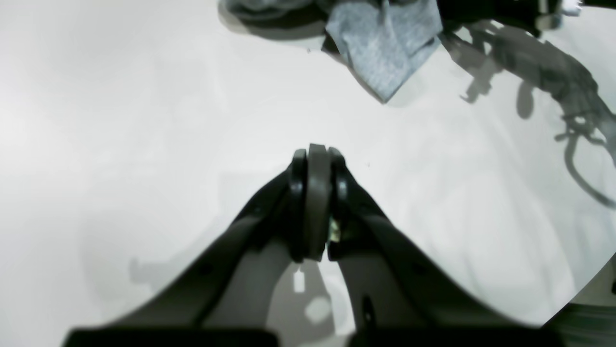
Between the t-shirt at pixel (385, 43) and the spot at (190, 300), the one that lies farther from the camera is the t-shirt at pixel (385, 43).
The estimated depth of the spot at (182, 310) from the camera is 5 cm.
Seen from the camera, the spot at (318, 16) lies at a depth of 25 cm.
The distance between the lens and the spot at (398, 62) is 25 cm.
The z-distance from the camera to the spot at (380, 63) is 25 cm.
